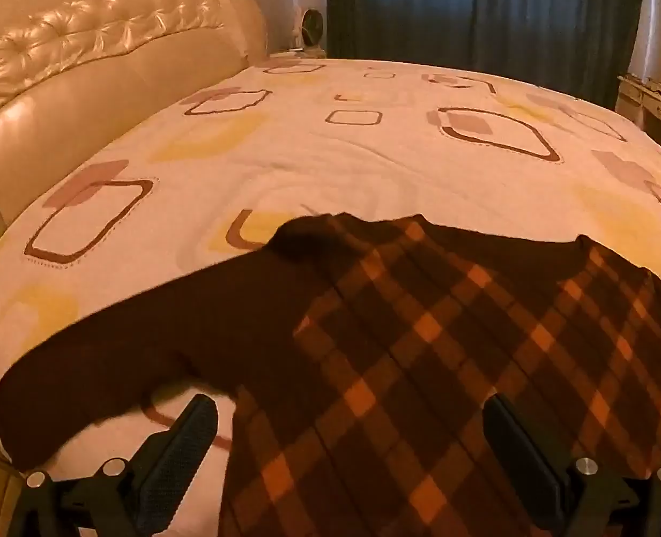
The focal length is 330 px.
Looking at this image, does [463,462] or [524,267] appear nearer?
[463,462]

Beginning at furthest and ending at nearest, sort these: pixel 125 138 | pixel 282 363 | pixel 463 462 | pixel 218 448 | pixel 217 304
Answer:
pixel 125 138
pixel 217 304
pixel 282 363
pixel 218 448
pixel 463 462

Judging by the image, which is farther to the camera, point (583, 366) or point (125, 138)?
point (125, 138)

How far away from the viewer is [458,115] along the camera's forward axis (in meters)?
0.612

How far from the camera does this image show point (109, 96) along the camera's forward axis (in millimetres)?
679

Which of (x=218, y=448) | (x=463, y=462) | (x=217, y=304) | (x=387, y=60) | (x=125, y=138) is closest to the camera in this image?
(x=463, y=462)

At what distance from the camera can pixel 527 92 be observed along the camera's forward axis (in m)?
0.938

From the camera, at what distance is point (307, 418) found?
0.584 ft

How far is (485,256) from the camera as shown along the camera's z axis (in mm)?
271

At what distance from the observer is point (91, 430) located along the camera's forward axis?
17.5 centimetres

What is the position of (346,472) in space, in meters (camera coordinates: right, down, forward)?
(0.007, 0.109, 0.152)

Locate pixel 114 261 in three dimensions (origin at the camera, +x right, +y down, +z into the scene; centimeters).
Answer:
(-25.1, -1.5, 32.2)

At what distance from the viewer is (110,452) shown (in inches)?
6.49

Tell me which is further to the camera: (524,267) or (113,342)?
(524,267)

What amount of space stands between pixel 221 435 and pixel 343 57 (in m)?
3.026

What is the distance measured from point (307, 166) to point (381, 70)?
929 millimetres

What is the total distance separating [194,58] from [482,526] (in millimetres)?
1395

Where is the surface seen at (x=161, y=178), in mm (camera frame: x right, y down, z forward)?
(-275, -153, 472)

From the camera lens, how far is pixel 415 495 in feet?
0.451

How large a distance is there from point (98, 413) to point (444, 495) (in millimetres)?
243

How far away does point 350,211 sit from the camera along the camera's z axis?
0.345m

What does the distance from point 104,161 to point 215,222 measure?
19.34 inches

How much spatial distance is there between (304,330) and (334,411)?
0.208ft
